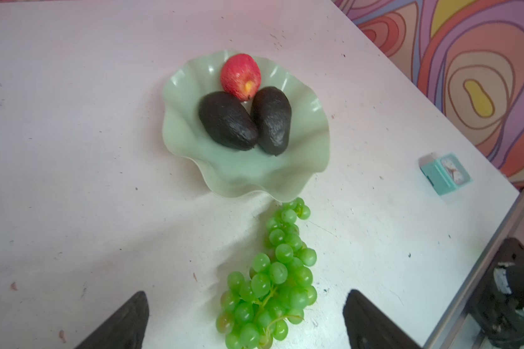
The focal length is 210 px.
* **width across the red apple:** 2.1in
* **measured depth of the fruit bowl:** 11.8in
